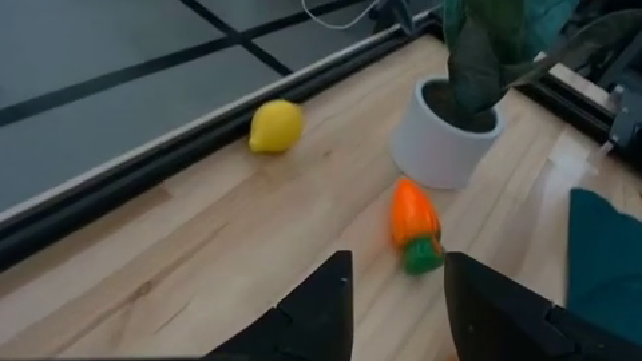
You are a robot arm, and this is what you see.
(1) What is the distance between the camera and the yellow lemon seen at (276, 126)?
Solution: Somewhere near 39.2 cm.
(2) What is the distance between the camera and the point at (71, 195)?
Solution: Somewhere near 31.1 cm.
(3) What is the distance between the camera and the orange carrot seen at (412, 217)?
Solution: Somewhere near 35.5 cm.
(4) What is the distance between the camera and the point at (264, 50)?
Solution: Somewhere near 208.8 cm.
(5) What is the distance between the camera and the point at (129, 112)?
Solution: Somewhere near 158.5 cm.
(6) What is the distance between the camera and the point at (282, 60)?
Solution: Somewhere near 207.1 cm.
